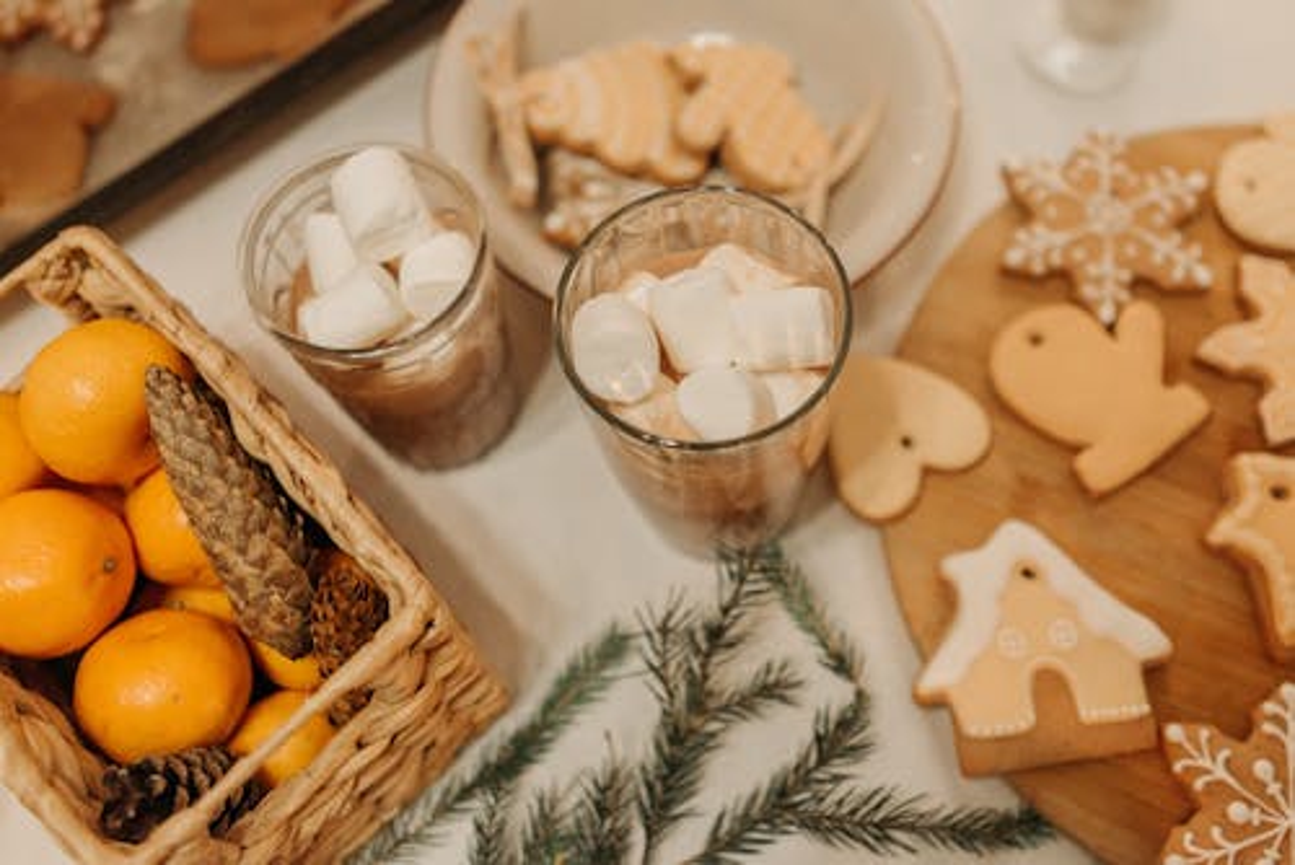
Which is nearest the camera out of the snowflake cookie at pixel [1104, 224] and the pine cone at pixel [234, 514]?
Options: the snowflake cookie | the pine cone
the pine cone
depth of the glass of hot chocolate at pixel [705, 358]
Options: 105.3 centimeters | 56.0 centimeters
56.0 centimeters
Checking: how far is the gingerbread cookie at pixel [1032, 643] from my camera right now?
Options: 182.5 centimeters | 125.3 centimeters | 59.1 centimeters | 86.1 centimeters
59.1 centimeters
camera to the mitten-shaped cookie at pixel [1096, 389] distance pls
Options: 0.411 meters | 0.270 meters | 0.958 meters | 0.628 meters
0.628 meters
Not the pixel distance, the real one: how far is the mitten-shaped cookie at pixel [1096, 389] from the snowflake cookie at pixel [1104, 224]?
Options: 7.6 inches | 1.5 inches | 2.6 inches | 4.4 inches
2.6 inches
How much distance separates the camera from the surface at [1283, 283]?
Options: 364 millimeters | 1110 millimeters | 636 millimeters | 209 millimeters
636 millimeters
